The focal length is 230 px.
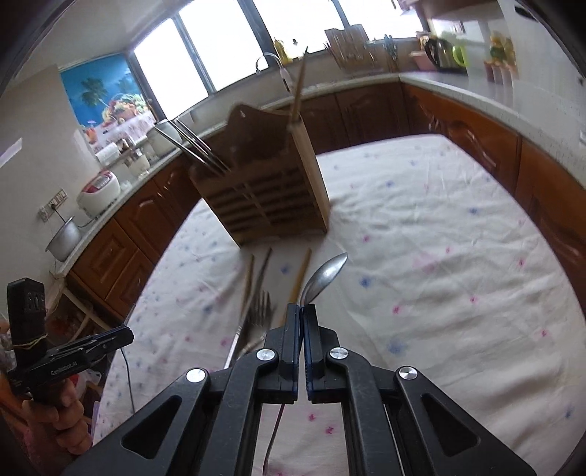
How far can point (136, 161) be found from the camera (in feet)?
4.050

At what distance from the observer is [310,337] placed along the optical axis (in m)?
0.090

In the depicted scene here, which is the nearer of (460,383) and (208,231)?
(460,383)

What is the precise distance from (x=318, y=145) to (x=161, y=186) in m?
0.972

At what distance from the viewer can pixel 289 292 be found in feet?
0.784

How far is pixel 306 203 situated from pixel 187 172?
55.89 inches

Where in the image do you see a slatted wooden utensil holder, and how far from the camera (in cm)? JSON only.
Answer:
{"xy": [264, 204], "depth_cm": 27.4}

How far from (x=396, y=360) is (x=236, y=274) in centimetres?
21.9

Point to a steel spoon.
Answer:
[325, 275]

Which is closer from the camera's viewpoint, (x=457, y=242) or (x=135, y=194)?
(x=457, y=242)

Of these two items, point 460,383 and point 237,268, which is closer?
point 460,383

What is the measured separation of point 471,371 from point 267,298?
213 mm

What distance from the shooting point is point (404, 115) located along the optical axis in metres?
0.944

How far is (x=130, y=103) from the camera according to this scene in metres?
1.380

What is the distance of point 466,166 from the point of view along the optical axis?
0.278 meters

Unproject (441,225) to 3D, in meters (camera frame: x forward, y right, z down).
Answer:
(0.224, 0.168, -0.030)

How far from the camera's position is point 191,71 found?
1429mm

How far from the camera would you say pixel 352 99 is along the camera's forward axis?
954 mm

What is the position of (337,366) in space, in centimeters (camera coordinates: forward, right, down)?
(7.3, 1.4, 4.2)
